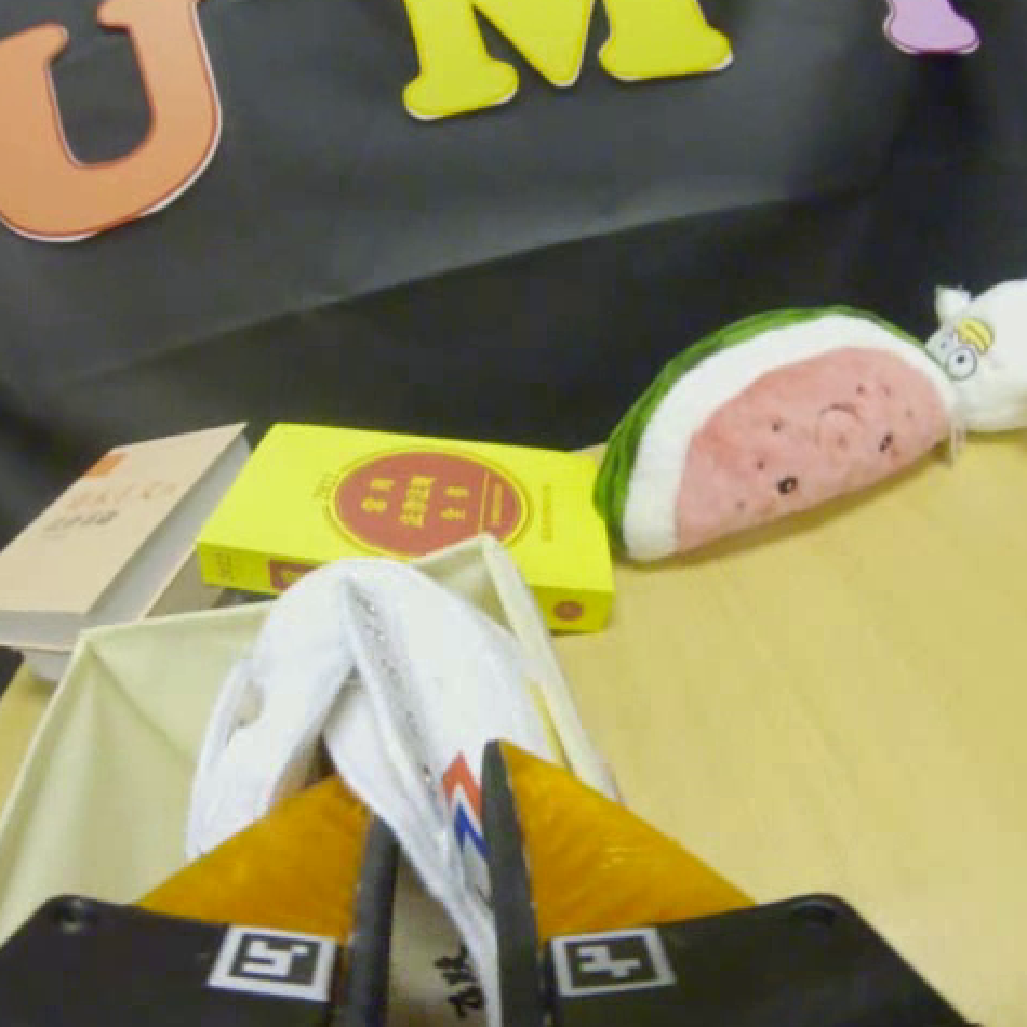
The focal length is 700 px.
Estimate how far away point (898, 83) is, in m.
0.60
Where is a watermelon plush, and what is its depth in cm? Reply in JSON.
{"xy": [803, 405], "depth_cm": 42.3}
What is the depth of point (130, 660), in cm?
25.8
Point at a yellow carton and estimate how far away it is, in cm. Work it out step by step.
Position in the image: (342, 491)
Opposite edges: (223, 497), (609, 547)
Apparent size = √((609 − 223)² + (547 − 497)²) = 389 px
Real size ≈ 26.5 cm
Depth = focal length × real size ÷ apparent size = 700 × 26.5 ÷ 389 = 47.7 cm
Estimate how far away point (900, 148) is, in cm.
64.1
